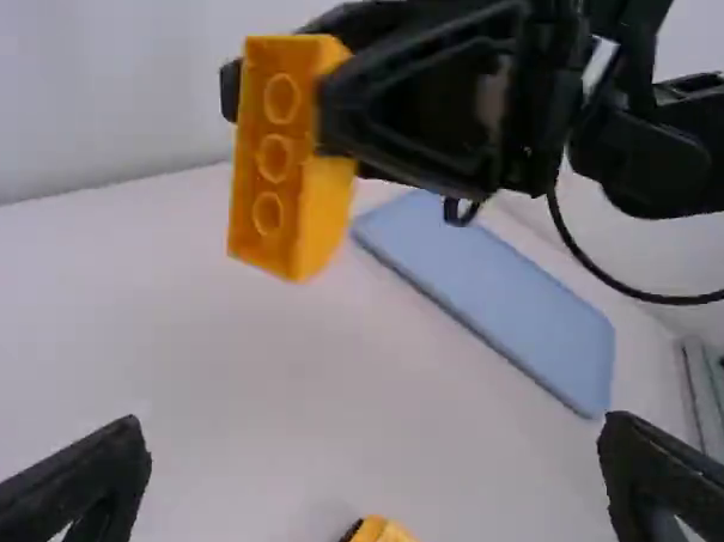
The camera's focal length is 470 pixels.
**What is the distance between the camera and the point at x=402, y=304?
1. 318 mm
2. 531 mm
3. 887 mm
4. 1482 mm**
2. 531 mm

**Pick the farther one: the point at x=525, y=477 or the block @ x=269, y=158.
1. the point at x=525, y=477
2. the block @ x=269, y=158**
1. the point at x=525, y=477

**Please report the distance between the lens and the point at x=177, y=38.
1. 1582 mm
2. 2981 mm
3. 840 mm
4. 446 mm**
4. 446 mm

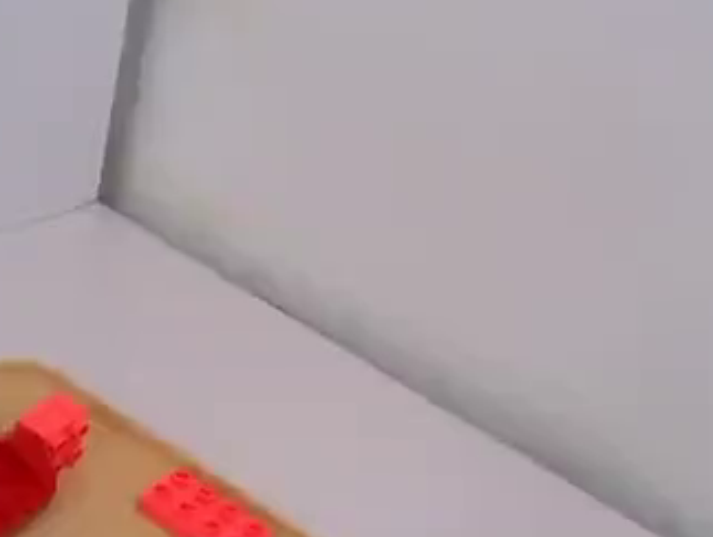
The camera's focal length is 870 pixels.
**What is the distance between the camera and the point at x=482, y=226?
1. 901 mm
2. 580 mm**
2. 580 mm

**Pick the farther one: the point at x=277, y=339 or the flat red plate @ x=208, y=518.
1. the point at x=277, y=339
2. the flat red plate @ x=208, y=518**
1. the point at x=277, y=339

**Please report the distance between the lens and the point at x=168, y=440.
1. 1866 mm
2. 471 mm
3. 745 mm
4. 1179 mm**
2. 471 mm

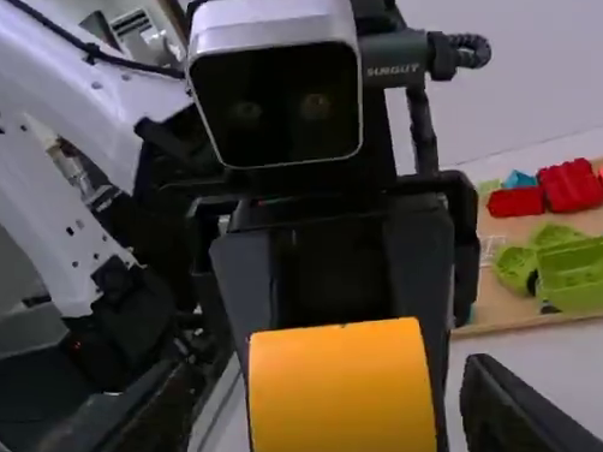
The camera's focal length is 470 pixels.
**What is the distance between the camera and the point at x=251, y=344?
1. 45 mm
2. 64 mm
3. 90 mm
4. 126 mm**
3. 90 mm

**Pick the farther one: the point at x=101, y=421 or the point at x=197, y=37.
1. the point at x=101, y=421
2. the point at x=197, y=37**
2. the point at x=197, y=37

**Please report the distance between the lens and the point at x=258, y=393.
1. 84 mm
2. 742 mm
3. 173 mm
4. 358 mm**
1. 84 mm

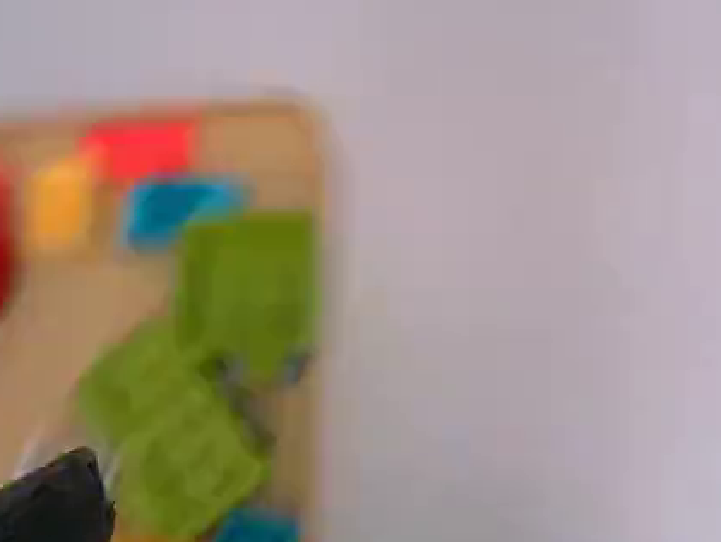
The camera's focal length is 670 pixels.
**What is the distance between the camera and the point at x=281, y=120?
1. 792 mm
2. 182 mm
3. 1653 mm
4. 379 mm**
4. 379 mm

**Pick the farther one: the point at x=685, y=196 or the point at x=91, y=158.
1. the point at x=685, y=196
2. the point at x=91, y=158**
2. the point at x=91, y=158

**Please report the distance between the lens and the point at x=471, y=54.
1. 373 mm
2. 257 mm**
1. 373 mm

